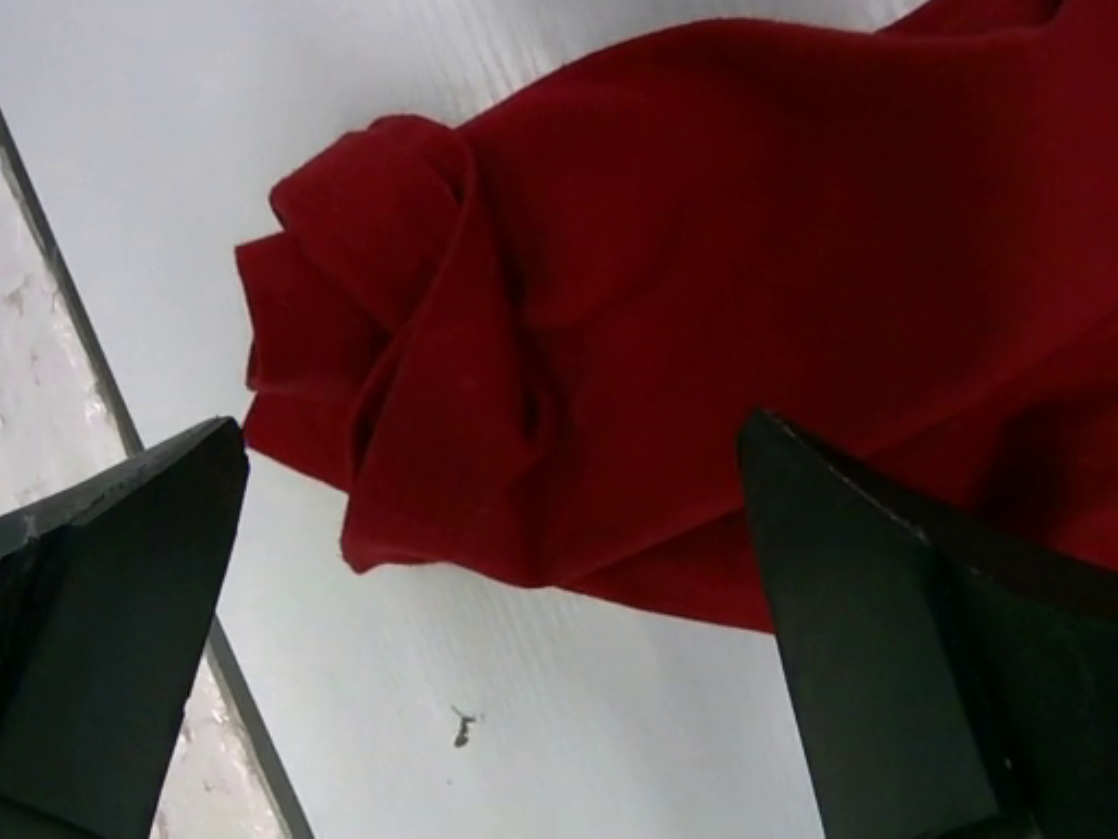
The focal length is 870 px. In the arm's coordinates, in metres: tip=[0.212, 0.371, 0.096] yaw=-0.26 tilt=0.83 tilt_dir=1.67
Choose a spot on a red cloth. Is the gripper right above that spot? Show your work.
Red cloth: pixel (920, 238)
Where the gripper would land: (574, 385)
Error right in the picture ≈ 0.069 m
Error up in the picture ≈ 0.032 m
Picture right, in the arm's axes = (cos(yaw), sin(yaw)) = (cos(-0.26), sin(-0.26)) = (0.966, -0.257)
Picture up, in the arm's axes = (-sin(yaw), cos(yaw)) = (0.257, 0.966)
Move = error right * picture right + error up * picture up = 0.069 * (0.966, -0.257) + 0.032 * (0.257, 0.966) = (0.075, 0.013) m
Target = tip + move = (0.212, 0.371) + (0.075, 0.013) = (0.287, 0.384) m
Length of the move = sqrt(0.075^2 + 0.013^2) = 0.076 m
Lined up (within 0.02 m)? 0.076 >= 0.02, so no
